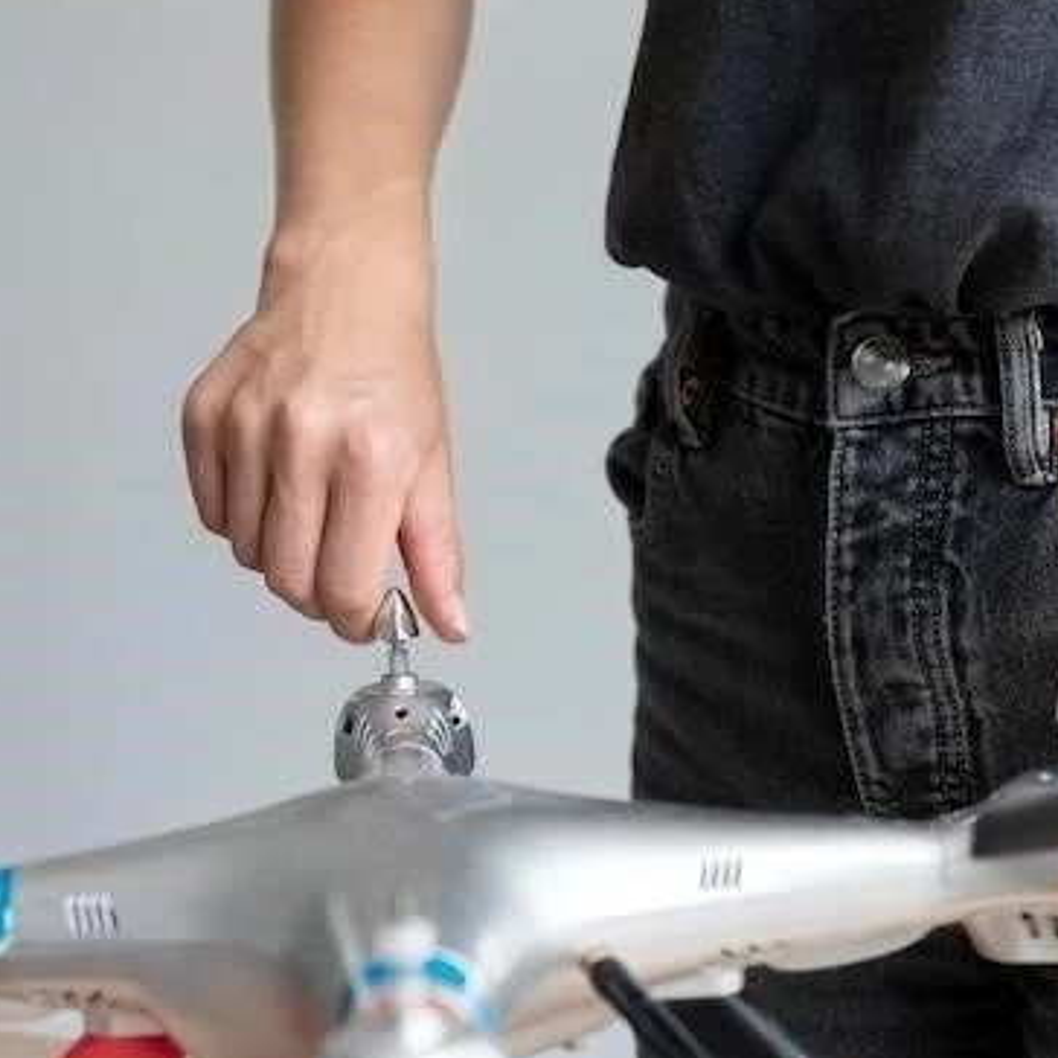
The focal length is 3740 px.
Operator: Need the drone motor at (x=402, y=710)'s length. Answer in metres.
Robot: 0.055m.
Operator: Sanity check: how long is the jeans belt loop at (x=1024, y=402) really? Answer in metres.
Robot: About 0.056m.
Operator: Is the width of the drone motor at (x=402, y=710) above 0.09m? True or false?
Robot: False
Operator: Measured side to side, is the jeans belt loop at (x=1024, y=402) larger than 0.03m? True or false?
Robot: False
